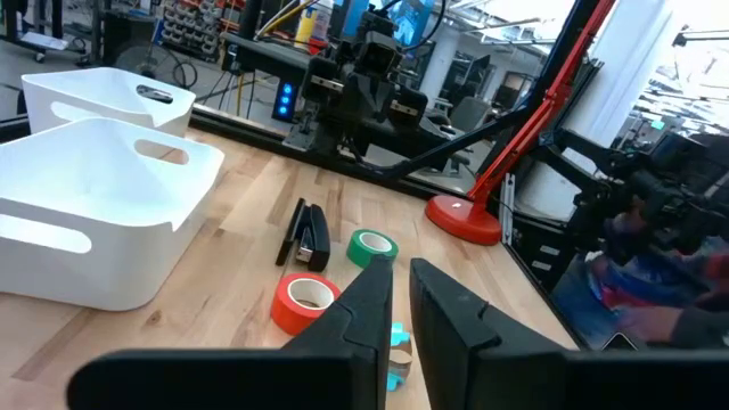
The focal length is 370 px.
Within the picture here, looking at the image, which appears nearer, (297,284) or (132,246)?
(132,246)

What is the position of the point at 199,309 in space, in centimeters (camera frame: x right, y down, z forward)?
(-13.8, 8.3, 30.2)

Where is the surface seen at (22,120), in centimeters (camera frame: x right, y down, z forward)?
(-42.0, -10.8, 44.4)

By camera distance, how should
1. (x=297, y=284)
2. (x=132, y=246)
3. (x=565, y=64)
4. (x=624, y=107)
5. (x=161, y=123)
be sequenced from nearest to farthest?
(x=132, y=246), (x=297, y=284), (x=161, y=123), (x=565, y=64), (x=624, y=107)

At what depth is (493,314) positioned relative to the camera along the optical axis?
7.0cm

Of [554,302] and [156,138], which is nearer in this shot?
[156,138]

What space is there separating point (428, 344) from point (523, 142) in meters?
0.632

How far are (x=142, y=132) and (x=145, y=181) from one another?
5.4cm

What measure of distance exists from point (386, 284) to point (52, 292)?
28.9 cm

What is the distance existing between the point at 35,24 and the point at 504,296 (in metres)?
4.118

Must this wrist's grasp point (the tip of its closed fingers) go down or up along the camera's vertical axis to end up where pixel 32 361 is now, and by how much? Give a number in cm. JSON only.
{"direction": "down", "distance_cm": 7.5}

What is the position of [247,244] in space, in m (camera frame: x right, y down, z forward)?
(-0.131, 0.039, 0.404)

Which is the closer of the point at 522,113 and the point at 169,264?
the point at 169,264

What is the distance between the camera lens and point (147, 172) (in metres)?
0.410

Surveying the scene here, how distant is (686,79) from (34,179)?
4.084m

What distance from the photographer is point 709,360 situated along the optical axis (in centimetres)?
3.5

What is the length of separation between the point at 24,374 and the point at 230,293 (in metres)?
0.141

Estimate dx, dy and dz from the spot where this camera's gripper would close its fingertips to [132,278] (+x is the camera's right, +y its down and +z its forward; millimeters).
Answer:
(-181, 32, 157)

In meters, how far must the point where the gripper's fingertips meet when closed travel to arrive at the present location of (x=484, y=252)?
0.524

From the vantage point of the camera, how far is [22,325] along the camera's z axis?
9.52 inches

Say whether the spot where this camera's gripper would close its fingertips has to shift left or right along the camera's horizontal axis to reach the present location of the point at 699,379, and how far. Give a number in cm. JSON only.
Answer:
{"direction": "right", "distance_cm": 2.2}

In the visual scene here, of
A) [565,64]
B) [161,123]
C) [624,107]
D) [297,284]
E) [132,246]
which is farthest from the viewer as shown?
[624,107]

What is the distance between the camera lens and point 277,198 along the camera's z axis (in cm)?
52.2

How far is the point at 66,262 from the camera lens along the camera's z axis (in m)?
0.249

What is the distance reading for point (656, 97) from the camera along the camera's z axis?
3121 mm

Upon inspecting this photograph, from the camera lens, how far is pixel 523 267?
23.30 inches

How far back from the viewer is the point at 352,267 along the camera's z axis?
0.434m
